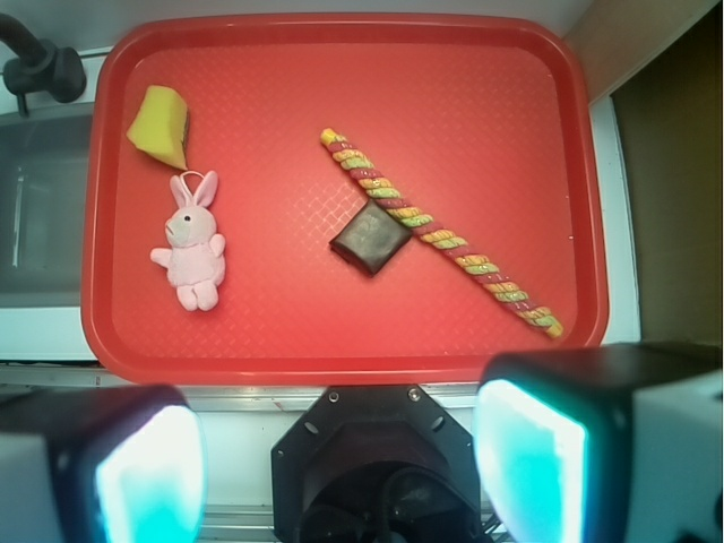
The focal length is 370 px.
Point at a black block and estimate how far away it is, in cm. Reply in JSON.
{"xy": [369, 238], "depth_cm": 28.6}
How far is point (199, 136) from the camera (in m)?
0.314
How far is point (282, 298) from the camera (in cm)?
30.6
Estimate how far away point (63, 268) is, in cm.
31.9
